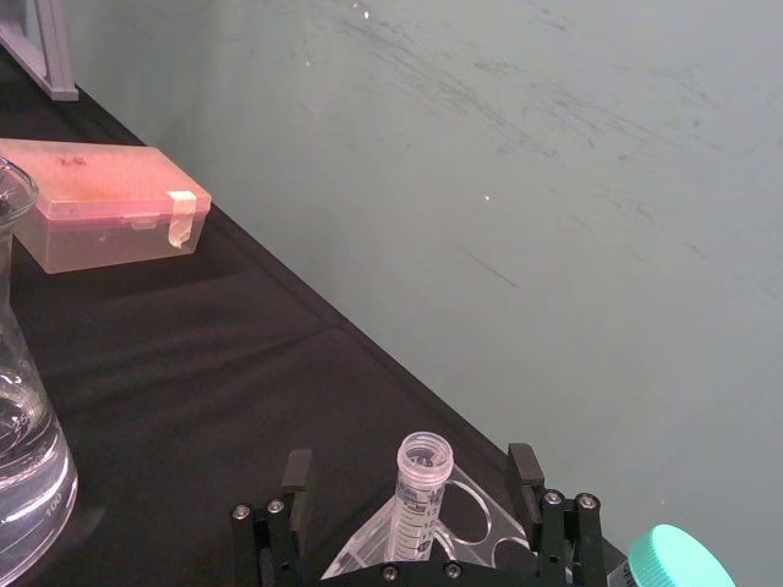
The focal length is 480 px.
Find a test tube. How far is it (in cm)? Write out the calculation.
Pixel: (425, 457)
Edges: (395, 494), (440, 500)
Span in pixels = √((440 - 395)² + (500 - 494)²) = 45 px
True span ≈ 1.5 cm
Distance = focal length · true span / span in pixels = 480 · 1.5 / 45 = 16.0 cm
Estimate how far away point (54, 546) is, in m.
0.212
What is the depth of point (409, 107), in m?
0.706
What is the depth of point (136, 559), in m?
0.222
